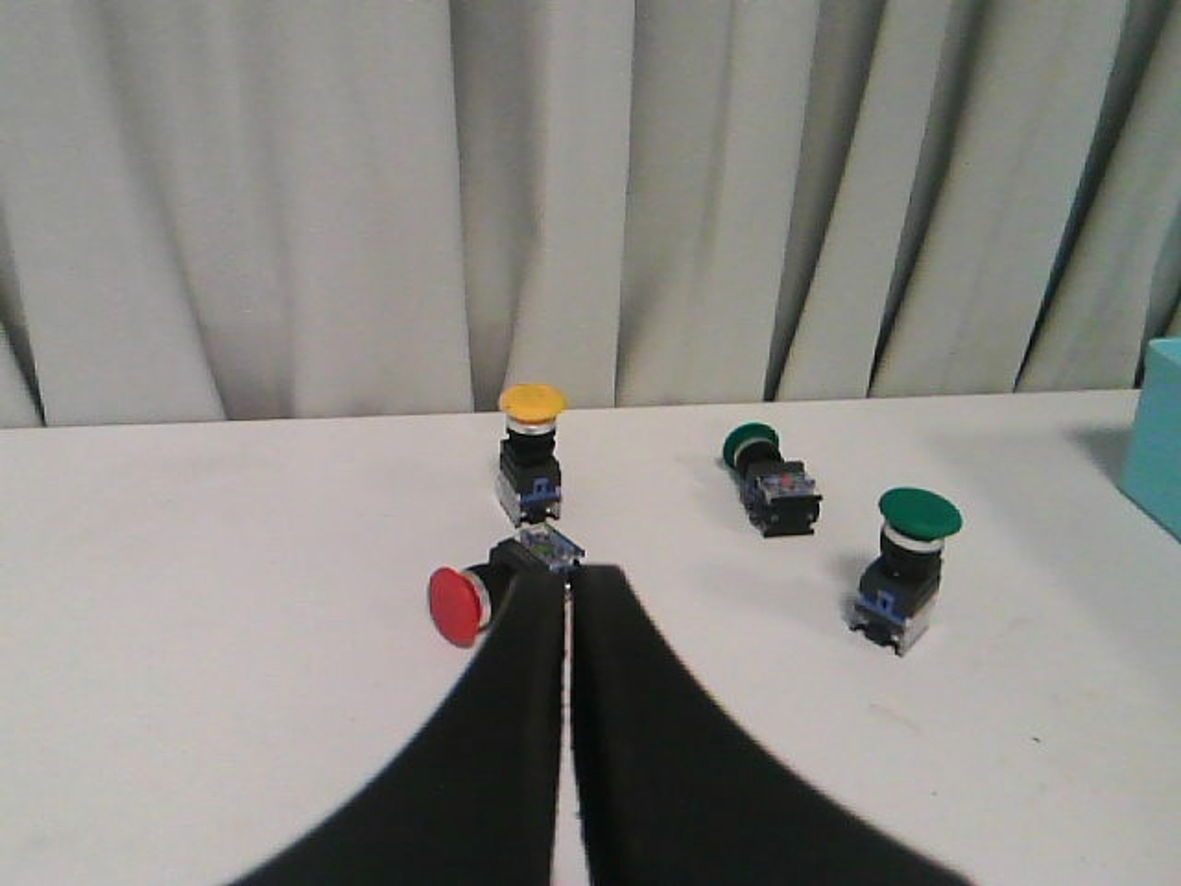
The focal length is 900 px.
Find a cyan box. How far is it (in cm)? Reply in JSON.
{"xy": [1150, 480], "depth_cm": 58.1}
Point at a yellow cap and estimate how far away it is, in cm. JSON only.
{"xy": [530, 405], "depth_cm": 51.5}
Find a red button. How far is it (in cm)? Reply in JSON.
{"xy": [453, 591], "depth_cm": 43.7}
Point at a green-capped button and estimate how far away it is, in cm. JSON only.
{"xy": [919, 515], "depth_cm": 43.9}
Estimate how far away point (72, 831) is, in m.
0.351
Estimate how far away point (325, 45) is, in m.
0.520
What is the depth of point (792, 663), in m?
0.450
